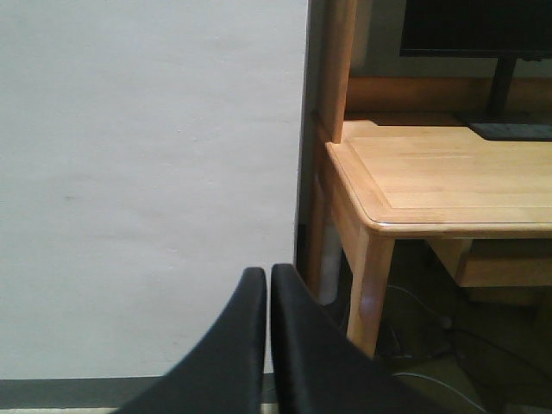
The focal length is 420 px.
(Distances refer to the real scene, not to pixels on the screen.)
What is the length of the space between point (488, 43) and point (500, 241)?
41.6cm

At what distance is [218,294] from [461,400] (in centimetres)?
74.4

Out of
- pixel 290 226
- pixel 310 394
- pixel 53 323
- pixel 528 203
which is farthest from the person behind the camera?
pixel 53 323

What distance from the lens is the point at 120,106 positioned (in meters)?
0.759

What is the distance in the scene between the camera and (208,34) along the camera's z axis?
713mm

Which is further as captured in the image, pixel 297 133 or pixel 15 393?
pixel 15 393

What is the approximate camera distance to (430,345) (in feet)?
4.359

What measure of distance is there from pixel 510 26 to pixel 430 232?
0.490 m

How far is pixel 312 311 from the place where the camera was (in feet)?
0.299

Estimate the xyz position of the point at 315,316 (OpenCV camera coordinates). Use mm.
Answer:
(10, 26, 89)

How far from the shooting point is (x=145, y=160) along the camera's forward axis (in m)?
0.807

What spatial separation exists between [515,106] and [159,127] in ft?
2.701

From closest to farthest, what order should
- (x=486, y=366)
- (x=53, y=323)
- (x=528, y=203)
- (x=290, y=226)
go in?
(x=528, y=203) → (x=290, y=226) → (x=53, y=323) → (x=486, y=366)

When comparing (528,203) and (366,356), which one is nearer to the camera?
(366,356)

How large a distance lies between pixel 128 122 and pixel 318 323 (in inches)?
29.43

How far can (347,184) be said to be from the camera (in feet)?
2.208

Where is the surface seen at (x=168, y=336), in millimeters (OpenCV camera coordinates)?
(-228, 344, 1003)

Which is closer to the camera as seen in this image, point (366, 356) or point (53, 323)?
point (366, 356)

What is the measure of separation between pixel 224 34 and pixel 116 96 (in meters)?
0.217

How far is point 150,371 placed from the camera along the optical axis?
1.047 metres

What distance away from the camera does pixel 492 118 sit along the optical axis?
0.944 meters

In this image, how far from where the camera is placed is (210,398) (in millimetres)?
61

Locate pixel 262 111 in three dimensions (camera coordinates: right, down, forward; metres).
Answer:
(-0.007, -0.142, 0.776)
